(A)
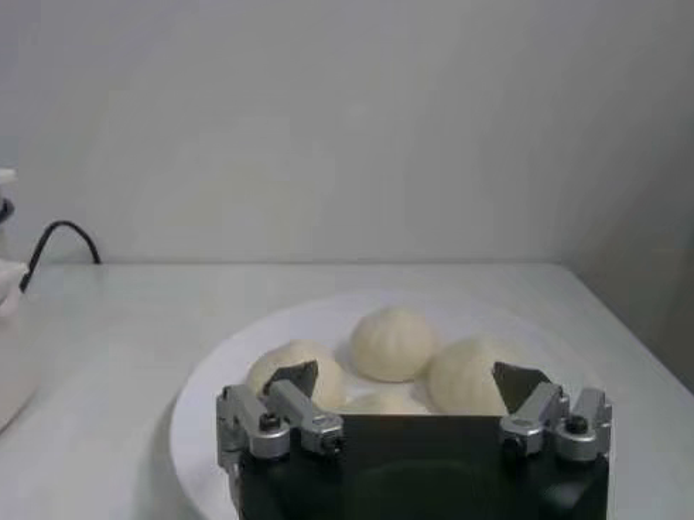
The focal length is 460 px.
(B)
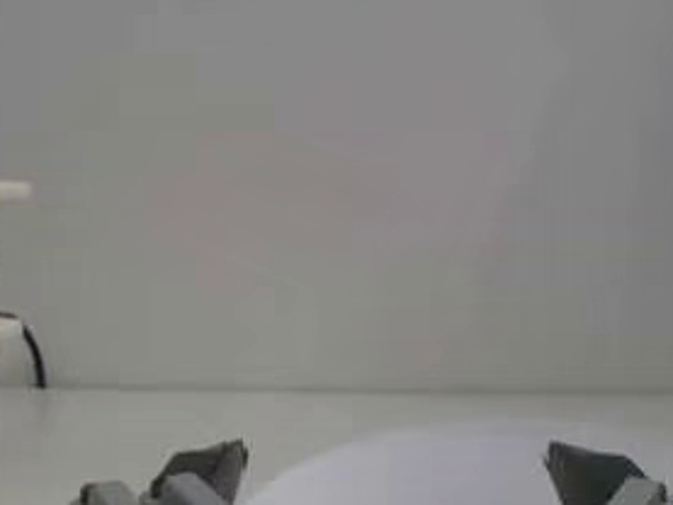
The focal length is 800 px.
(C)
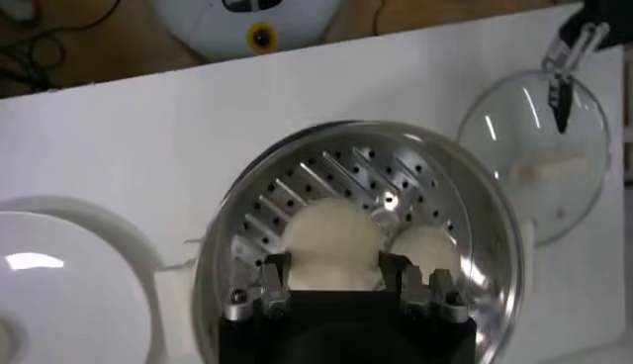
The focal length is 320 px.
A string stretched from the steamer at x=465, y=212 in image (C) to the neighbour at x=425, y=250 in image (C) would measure 6.9 centimeters.
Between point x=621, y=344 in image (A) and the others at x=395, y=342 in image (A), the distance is 26.7 centimeters.
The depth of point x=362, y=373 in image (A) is 39.1 centimeters.
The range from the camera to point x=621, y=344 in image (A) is 46.3 centimeters.
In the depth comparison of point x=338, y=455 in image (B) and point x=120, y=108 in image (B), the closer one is point x=338, y=455 in image (B).
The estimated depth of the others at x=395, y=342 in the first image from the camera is 37.1 centimeters.
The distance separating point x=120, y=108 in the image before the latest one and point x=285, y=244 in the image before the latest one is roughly 18.1 centimeters.
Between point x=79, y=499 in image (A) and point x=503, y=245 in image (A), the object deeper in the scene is point x=503, y=245 in image (A).
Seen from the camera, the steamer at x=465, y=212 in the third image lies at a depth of 34.8 centimeters.
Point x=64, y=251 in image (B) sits 70.3 centimeters from the camera.
